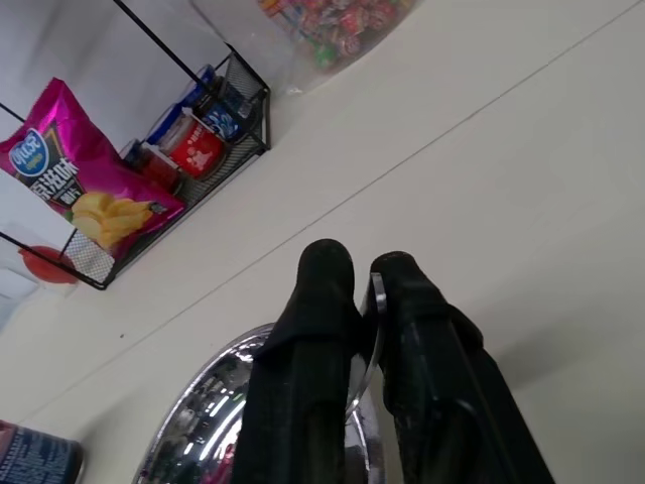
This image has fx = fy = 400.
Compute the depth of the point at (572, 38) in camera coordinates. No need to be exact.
Around 20 cm.
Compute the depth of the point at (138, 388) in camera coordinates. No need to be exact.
Around 29 cm.
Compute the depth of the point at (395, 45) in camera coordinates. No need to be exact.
Around 35 cm.
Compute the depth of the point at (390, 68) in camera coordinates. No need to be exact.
Around 33 cm.
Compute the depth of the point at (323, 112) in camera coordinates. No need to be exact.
Around 37 cm.
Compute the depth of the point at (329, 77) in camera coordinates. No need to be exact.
Around 41 cm.
